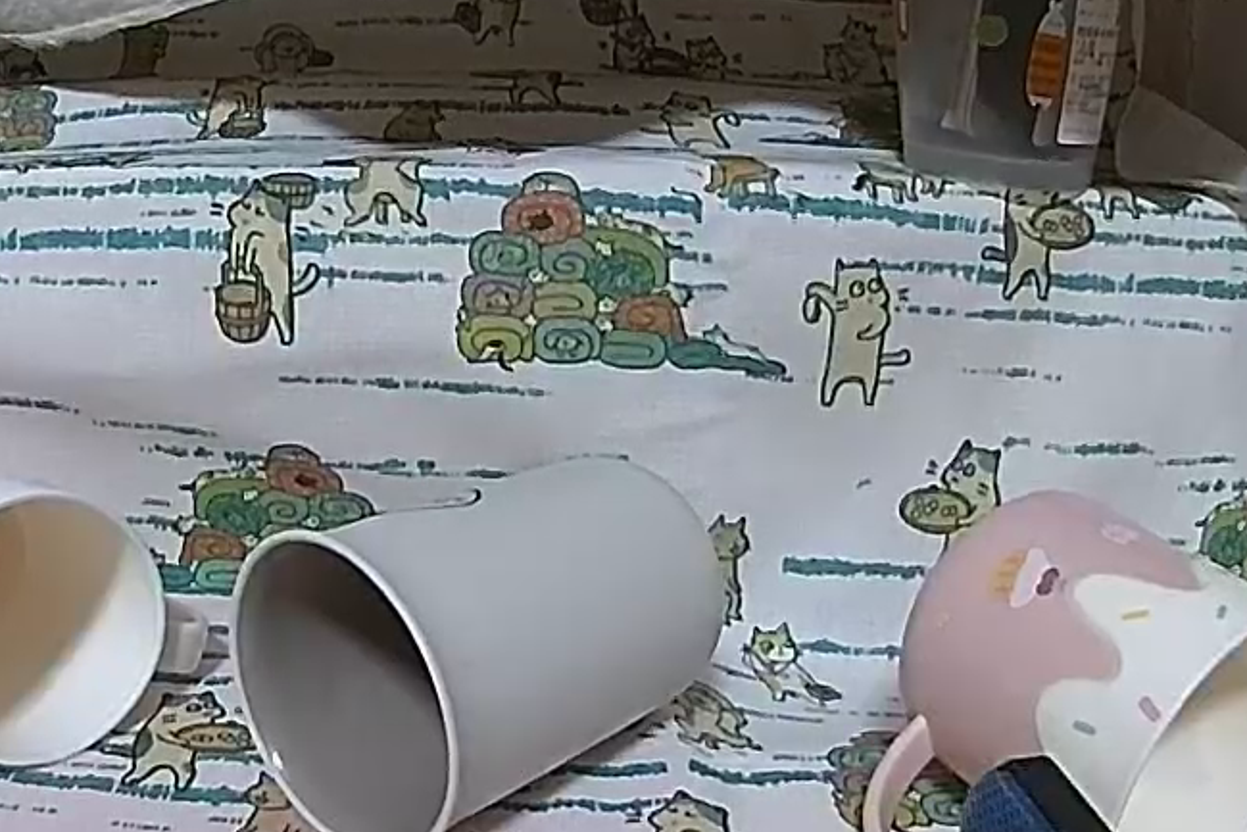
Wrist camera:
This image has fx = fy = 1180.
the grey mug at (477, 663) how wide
About 7.0 centimetres
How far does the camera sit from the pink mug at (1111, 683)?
About 23.1 centimetres
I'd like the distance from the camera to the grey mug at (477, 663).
About 25.2 centimetres
